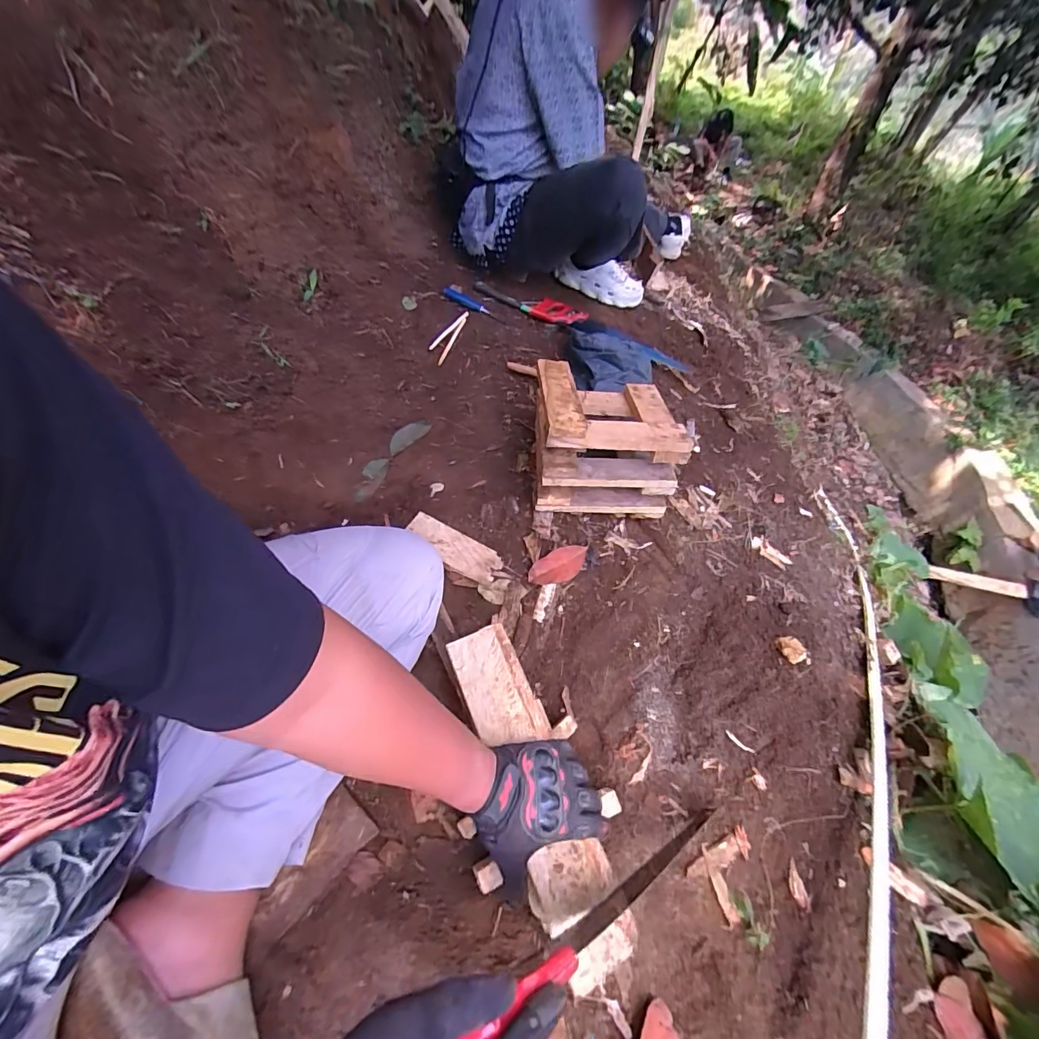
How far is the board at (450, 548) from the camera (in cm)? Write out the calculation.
Edges: (407, 525), (498, 574)
Physical span ≈ 17.8 cm
Span in pixels = √((498 - 407)² + (574 - 525)²) = 103 px
Focal length ≈ 460 px
Distance from the camera = focal length · physical span / span in pixels = 460 · 17.8 / 103 = 79.5 cm
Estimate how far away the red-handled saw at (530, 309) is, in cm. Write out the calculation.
Edges: (473, 289), (588, 318)
Physical span ≈ 32.6 cm
Span in pixels = √((588 - 473)² + (318 - 289)²) = 119 px
Distance from the camera = focal length · physical span / span in pixels = 460 · 32.6 / 119 = 126.0 cm
